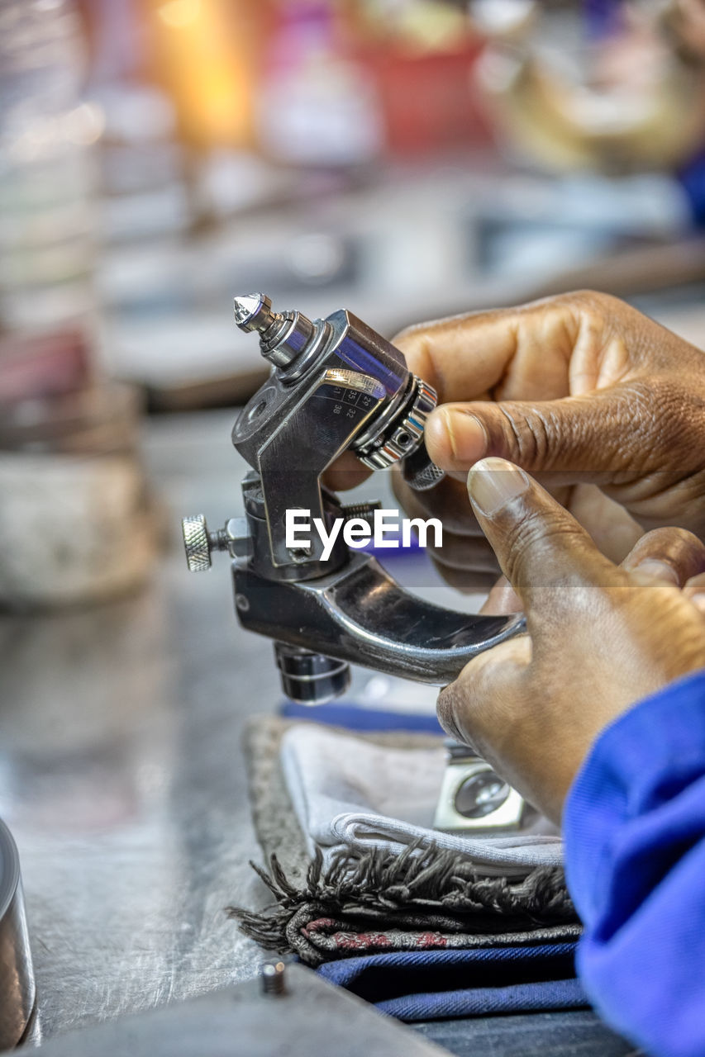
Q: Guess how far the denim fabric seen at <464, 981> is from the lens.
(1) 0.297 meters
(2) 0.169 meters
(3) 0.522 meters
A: (3) 0.522 meters
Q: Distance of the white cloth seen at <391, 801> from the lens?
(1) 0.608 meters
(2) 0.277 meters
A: (1) 0.608 meters
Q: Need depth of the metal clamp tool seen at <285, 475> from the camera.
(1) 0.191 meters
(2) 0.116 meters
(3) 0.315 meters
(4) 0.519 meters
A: (4) 0.519 meters
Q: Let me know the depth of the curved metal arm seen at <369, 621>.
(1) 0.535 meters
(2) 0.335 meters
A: (1) 0.535 meters
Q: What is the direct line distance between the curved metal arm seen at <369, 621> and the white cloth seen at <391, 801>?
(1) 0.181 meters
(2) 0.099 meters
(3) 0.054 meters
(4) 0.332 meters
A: (2) 0.099 meters
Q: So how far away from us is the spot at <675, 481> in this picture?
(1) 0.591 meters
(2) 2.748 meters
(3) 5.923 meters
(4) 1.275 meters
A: (1) 0.591 meters
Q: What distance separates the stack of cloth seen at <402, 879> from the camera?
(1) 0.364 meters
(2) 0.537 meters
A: (2) 0.537 meters
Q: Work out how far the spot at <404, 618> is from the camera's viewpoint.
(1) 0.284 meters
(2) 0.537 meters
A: (2) 0.537 meters
